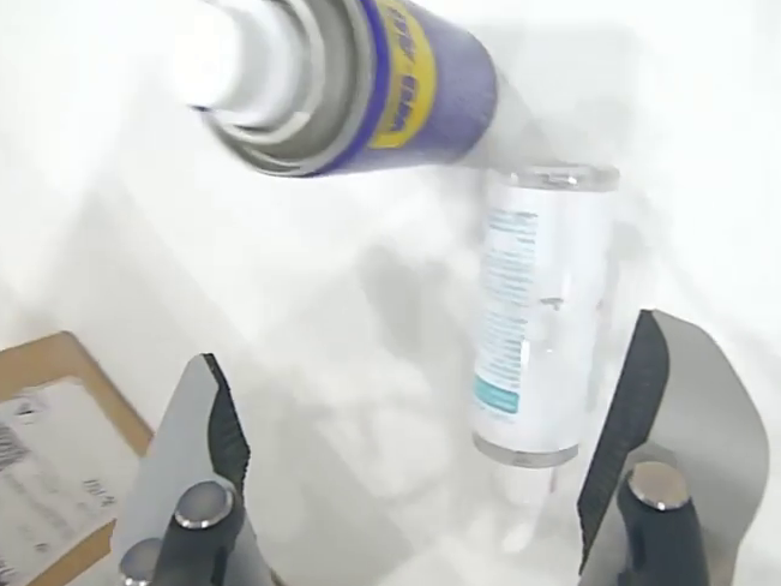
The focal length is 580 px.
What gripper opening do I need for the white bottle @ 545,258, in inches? Looks like 1.4 inches.
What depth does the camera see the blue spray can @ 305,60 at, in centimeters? I'd say 10.4 centimeters.
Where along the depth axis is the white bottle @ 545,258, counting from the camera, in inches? Its depth is about 6.2 inches.
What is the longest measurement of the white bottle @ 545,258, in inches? around 3.7 inches
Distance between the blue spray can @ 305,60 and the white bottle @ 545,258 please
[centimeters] Roughly 8.2 centimeters.
